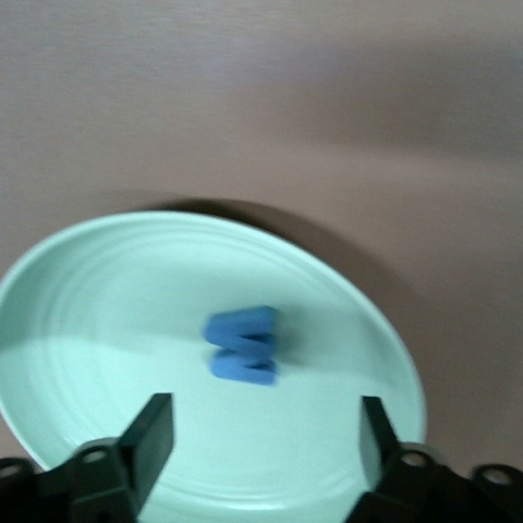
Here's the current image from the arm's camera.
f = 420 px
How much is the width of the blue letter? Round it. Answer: Approximately 3 cm.
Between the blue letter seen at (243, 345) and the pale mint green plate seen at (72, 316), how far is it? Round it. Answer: Approximately 8 cm.
